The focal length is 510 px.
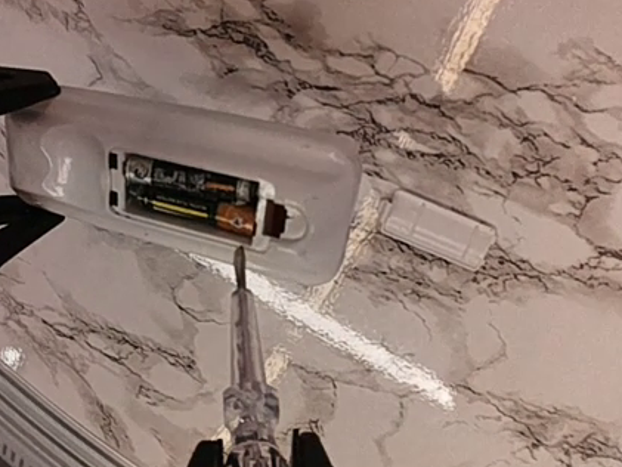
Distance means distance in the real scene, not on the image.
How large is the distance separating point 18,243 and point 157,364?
0.170m

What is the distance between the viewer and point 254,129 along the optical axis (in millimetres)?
148

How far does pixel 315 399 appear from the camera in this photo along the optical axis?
29.8 centimetres

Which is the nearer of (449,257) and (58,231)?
(449,257)

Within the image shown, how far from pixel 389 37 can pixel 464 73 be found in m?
0.041

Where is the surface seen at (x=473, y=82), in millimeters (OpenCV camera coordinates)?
(80, -72, 233)

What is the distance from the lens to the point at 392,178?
25.4 cm

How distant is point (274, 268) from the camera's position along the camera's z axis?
15.8 cm

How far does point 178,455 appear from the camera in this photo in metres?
0.337

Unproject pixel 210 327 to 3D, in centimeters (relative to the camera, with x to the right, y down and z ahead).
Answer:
(-6.0, 5.7, 30.0)

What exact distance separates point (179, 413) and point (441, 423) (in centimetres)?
17.1

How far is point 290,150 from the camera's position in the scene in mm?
145

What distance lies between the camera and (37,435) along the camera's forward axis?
0.372 meters

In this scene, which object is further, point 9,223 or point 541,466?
point 541,466

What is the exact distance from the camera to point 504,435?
0.277 meters

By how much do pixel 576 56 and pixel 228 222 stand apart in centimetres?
18.8

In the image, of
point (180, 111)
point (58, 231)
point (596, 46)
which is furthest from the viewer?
point (58, 231)

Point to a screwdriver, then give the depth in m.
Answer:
[244, 361], 0.116 m
